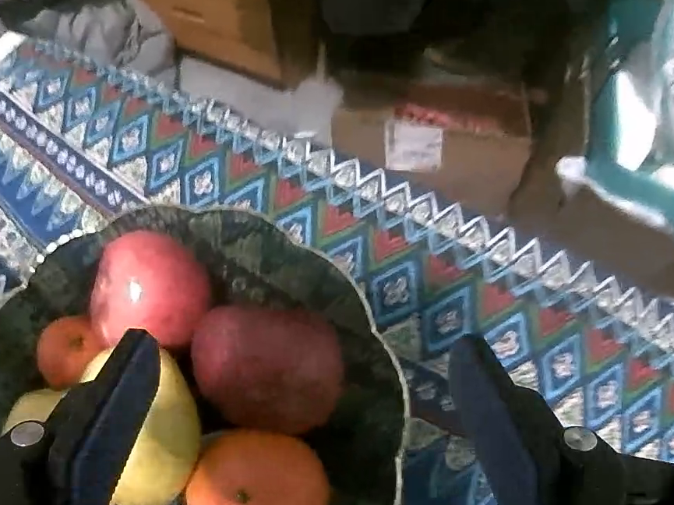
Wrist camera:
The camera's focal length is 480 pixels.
Slicing the image top to bottom at a point between the small tangerine at <69, 349> and the darker red apple, would the small tangerine at <69, 349> be in the right or left half?
Options: right | left
left
In a mirror-image copy of this photo, is the darker red apple to the left or right of the small tangerine at <69, 349>?
Options: left | right
left
